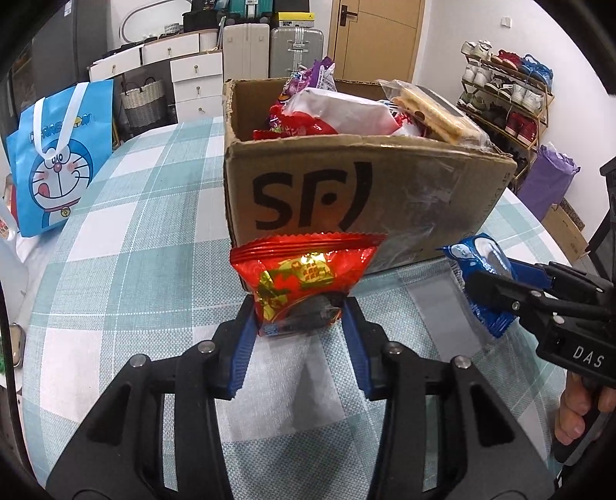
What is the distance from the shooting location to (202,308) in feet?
0.561

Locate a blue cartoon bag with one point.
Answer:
(58,154)

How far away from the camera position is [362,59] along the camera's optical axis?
73.74 inches

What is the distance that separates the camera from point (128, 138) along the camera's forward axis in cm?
160.7

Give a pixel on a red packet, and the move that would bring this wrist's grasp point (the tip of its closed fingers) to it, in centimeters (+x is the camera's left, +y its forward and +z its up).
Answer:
(304, 277), offset (-0.2, -3.0, 2.0)

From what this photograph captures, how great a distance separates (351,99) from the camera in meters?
0.118

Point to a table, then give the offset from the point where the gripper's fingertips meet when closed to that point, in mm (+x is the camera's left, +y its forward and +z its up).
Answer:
(135, 239), offset (180, 82, 38)

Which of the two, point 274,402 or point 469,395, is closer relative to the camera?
point 469,395

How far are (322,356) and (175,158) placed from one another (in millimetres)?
359

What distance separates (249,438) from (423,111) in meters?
0.263

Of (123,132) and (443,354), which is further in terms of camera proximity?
(123,132)

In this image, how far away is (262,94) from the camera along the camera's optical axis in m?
0.224

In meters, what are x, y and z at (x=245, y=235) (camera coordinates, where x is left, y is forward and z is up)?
(0.031, 0.129, 0.003)

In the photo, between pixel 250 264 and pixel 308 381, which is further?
pixel 308 381

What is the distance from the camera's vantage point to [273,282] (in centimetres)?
10.0

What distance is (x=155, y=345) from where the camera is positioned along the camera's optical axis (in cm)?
14.3

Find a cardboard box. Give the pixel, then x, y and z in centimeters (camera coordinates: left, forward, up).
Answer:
(370, 192), at (-3.8, 12.6, 2.7)

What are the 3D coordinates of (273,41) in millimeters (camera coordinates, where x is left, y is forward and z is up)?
(202, 1256, 1453)

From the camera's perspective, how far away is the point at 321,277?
0.101 metres

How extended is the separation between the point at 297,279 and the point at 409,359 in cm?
5.6

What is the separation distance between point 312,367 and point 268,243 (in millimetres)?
99
